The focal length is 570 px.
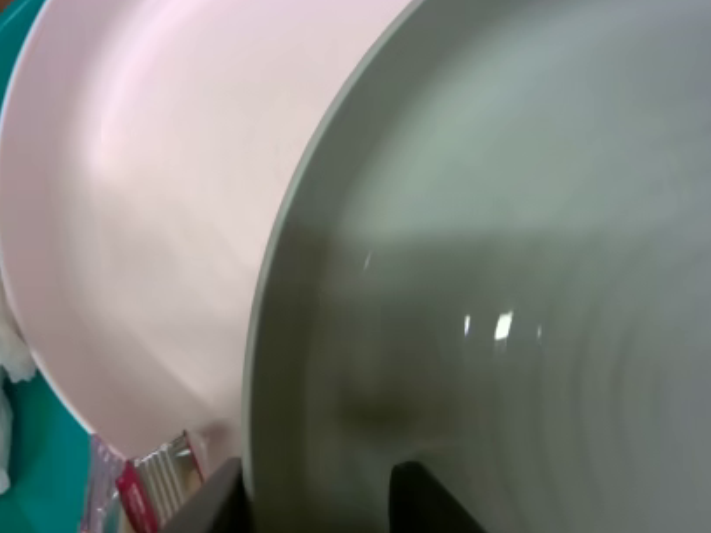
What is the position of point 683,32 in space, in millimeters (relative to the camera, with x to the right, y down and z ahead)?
(55, -40, 100)

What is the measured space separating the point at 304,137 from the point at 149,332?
65mm

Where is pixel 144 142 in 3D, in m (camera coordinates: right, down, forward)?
(-0.059, -0.035, 0.156)

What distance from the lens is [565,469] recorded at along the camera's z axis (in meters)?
0.099

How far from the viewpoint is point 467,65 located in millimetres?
99

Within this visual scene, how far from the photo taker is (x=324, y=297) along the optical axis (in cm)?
9.7

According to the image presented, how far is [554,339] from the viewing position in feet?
0.337

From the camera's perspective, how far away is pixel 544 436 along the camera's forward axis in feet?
0.331

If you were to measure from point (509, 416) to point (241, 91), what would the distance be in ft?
0.363

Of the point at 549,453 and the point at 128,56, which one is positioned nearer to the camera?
the point at 549,453

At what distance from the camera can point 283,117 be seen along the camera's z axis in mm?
154

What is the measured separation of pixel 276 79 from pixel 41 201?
2.80 inches

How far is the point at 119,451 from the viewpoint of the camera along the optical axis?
0.385ft

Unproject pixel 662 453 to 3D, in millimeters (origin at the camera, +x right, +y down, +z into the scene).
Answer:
(52, 32, 98)

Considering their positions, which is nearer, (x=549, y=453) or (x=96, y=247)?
(x=549, y=453)

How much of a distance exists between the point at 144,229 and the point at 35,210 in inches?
1.08

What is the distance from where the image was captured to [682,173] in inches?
4.03

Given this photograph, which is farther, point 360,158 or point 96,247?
point 96,247

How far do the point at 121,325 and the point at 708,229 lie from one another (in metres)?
0.129

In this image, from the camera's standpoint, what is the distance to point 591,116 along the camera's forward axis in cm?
10.3

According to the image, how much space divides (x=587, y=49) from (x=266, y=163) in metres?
0.082
